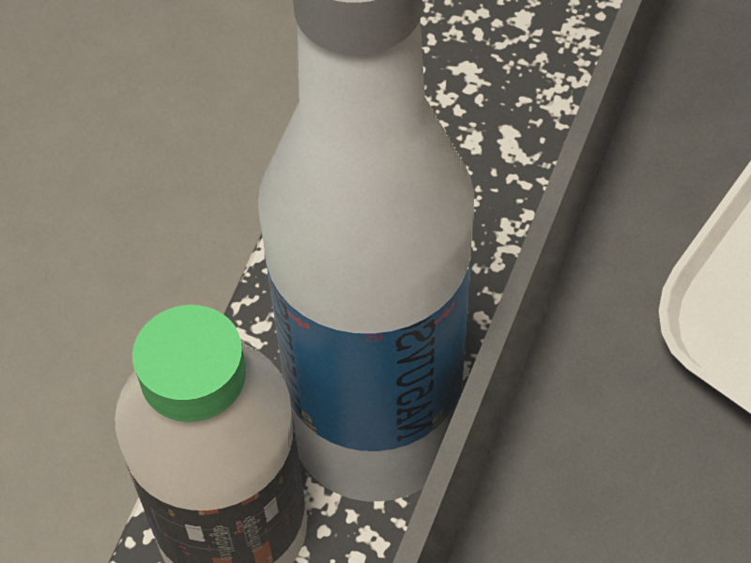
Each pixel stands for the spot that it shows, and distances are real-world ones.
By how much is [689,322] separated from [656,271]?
29mm

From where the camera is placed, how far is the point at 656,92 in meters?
0.591

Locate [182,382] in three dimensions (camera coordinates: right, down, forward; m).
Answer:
(-0.052, 0.027, 0.390)

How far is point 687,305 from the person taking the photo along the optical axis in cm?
52.5

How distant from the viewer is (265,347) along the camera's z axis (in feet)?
1.748

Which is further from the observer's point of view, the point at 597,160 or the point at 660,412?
the point at 597,160

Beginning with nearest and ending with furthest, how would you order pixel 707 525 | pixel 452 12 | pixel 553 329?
pixel 707 525
pixel 553 329
pixel 452 12

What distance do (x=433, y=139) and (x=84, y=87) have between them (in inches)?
58.25

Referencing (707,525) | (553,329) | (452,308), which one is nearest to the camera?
(452,308)

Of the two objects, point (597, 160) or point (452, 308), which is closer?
point (452, 308)

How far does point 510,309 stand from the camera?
452 mm

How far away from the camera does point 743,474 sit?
498 millimetres

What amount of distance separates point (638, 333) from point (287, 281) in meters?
0.181

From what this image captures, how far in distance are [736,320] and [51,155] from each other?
1.332 metres

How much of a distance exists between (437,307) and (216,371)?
0.065m

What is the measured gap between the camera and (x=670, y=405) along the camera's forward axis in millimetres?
513

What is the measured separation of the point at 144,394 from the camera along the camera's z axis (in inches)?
15.72

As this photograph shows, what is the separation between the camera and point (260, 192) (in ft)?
1.305

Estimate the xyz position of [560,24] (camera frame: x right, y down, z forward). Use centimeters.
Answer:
(7.9, -11.0, 61.6)

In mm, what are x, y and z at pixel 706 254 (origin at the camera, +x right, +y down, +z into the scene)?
(120, -10, 523)

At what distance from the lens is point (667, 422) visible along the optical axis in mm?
510

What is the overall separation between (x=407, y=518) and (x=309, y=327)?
0.373ft
